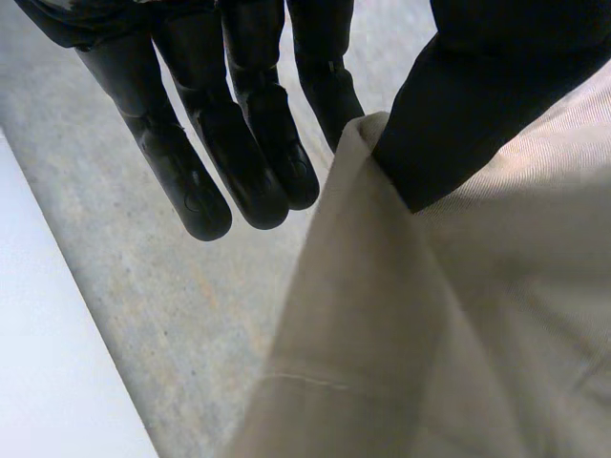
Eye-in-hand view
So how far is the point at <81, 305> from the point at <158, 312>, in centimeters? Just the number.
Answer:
14.5
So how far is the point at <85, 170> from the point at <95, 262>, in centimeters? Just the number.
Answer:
19.9
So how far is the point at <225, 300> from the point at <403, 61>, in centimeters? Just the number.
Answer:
62.1
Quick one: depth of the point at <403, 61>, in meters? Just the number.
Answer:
0.799
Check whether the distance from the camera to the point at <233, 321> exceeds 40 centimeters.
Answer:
Yes.
